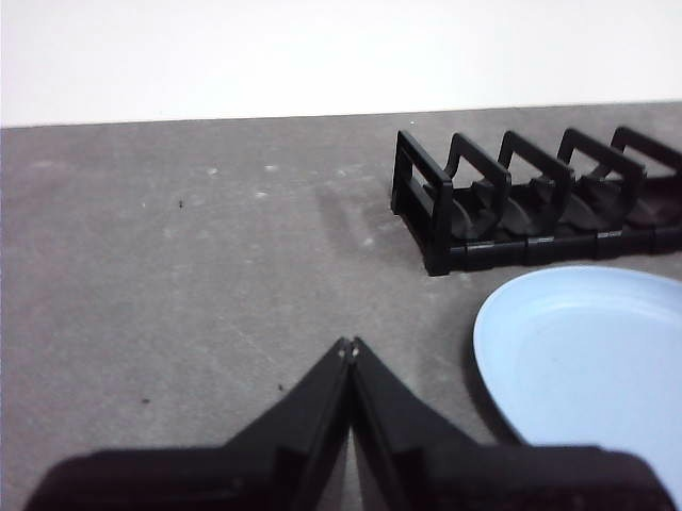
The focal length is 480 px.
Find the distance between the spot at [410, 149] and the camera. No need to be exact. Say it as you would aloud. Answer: forty-one centimetres
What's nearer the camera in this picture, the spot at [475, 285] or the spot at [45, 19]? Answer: the spot at [475, 285]
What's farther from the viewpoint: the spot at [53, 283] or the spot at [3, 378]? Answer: the spot at [53, 283]
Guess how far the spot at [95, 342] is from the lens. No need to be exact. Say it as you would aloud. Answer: thirty centimetres
